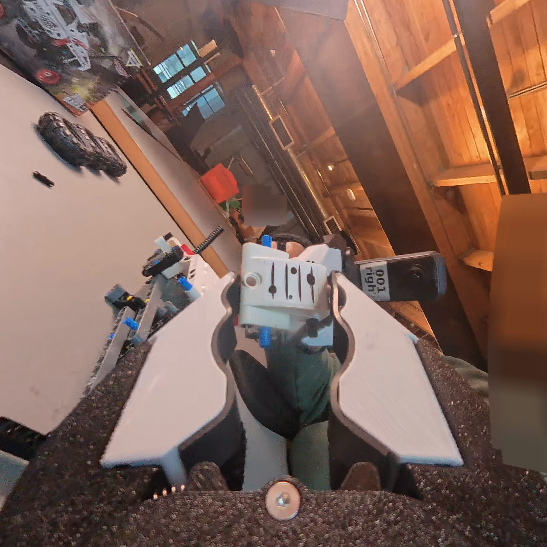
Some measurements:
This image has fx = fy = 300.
how far between point <290, 57> and point <208, 2>
Report lengths in metres. -> It comes to 1.3 m.
how far between point <395, 61> and point <489, 96>
Report lengths in metres. -> It comes to 1.6 m.
how far between point <63, 136> and point <453, 442>
Report lengths in metres. -> It comes to 0.4 m.
Quick one: depth of point <489, 96>? Report lengths in metres. -> I'd estimate 2.6 m.
For point <453, 442> and point <290, 57>, which is farther from the camera? -> Point <290, 57>, I'd say.
In this picture, how far from the camera is point <395, 61>? Report lengths in metres. -> It's roughly 3.8 m from the lens.
Out of point <63, 136> and point <495, 116>, which one is the farther away? -> Point <495, 116> is further.
